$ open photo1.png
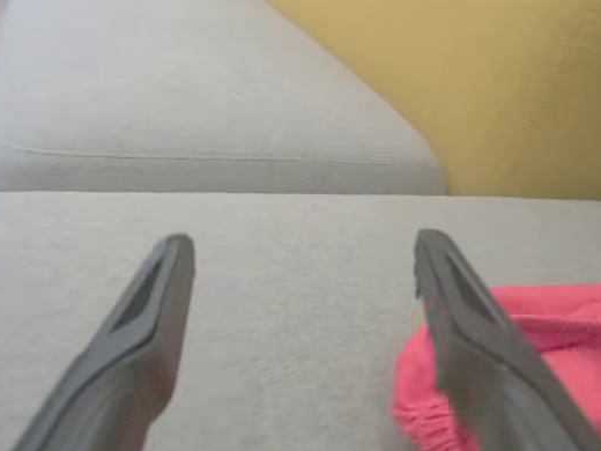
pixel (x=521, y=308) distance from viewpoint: 0.28 metres.
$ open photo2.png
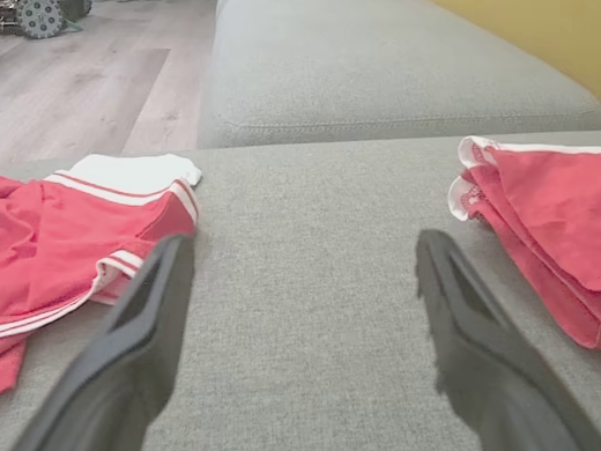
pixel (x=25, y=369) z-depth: 0.29 metres.
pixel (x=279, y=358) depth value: 0.29 metres.
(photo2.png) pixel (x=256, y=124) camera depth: 0.71 metres.
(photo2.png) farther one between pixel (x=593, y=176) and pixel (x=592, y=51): Pixel (x=592, y=51).
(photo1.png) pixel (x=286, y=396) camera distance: 0.27 metres.
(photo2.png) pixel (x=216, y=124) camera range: 0.74 metres.
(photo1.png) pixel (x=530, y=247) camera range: 0.46 metres.
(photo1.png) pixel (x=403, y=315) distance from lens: 0.34 metres.
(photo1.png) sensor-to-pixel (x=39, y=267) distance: 0.33 metres.
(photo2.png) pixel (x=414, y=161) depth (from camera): 0.49 metres.
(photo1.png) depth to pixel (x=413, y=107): 0.85 metres.
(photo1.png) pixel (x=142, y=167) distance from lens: 0.56 metres.
